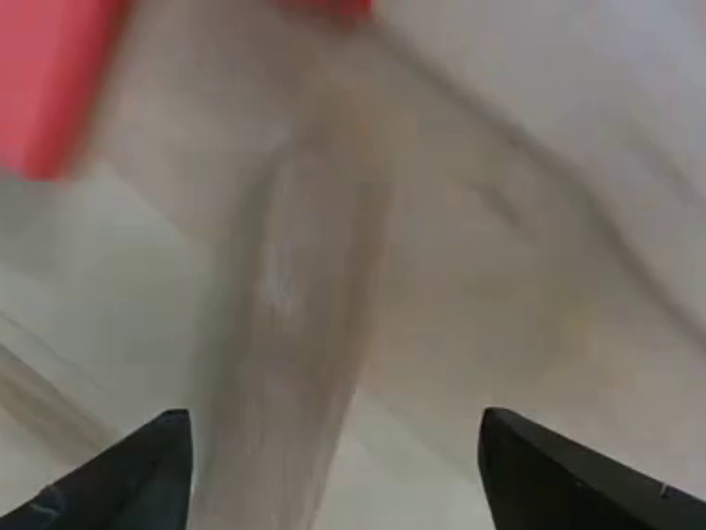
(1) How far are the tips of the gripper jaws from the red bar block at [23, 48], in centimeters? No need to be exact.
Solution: roughly 9 cm
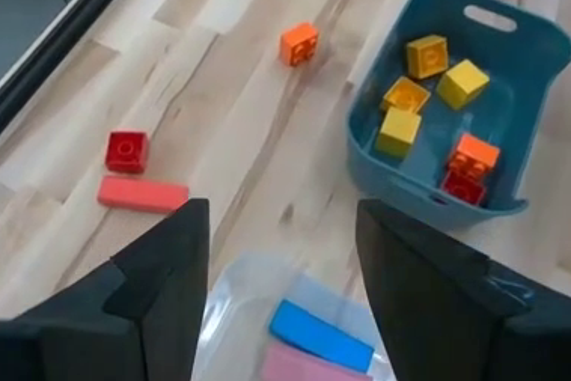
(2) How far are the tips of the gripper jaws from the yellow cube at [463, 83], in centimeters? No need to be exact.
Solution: roughly 39 cm
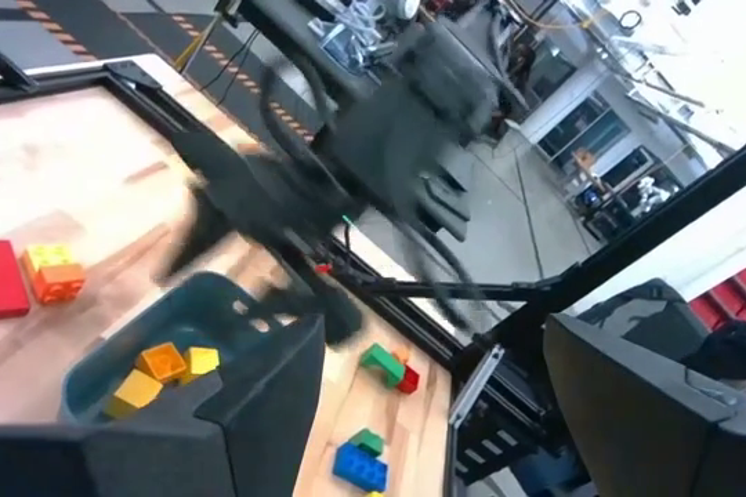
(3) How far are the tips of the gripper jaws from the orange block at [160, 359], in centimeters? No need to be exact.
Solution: roughly 40 cm
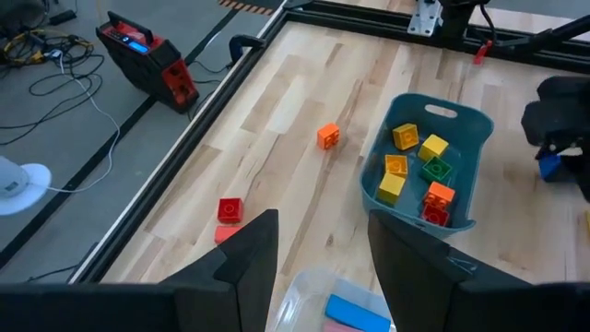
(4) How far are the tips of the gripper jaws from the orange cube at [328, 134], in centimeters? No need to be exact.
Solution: roughly 39 cm
